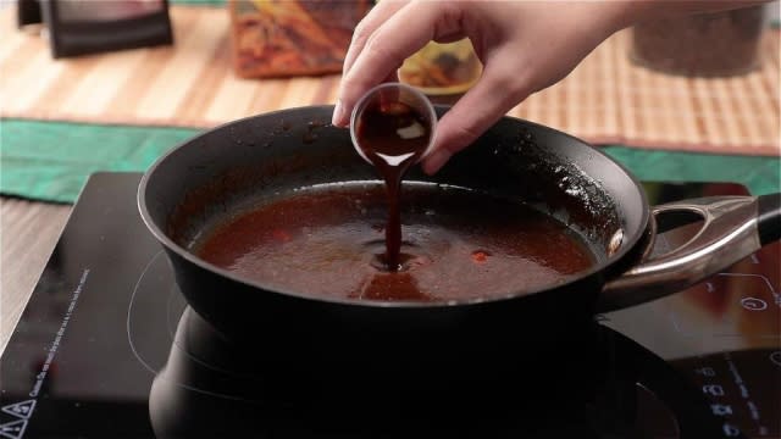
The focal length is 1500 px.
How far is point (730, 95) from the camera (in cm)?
117.1
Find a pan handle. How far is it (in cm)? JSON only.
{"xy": [702, 250], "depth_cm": 72.6}
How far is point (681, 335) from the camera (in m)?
0.797
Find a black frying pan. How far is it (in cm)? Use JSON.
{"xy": [431, 326], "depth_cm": 67.5}
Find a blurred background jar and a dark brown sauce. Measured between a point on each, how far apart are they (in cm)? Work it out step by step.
Blurred background jar: pixel (442, 68), depth: about 111.9 cm
Dark brown sauce: pixel (430, 245), depth: about 84.9 cm
Gap in the image plane: about 12.9 cm
Depth gap = 111.9 - 84.9 = 27.0 cm
Total distance = sqrt(gap in the image plane^2 + depth gap^2) = sqrt(12.9^2 + 27.0^2) = 29.9 cm
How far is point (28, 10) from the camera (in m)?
1.291
